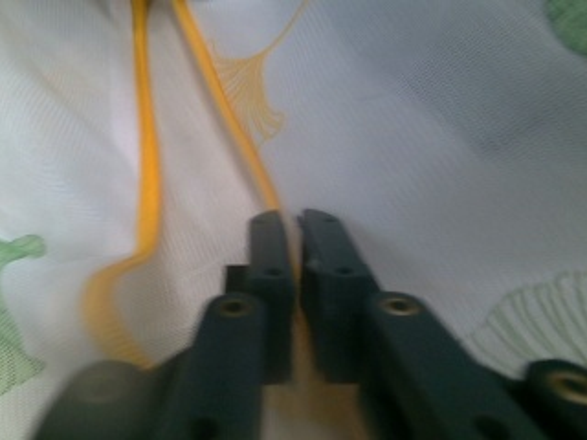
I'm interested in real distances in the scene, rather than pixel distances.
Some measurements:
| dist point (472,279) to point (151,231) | 101 millimetres |
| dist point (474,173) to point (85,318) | 128 millimetres |
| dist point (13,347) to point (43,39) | 131 millimetres |
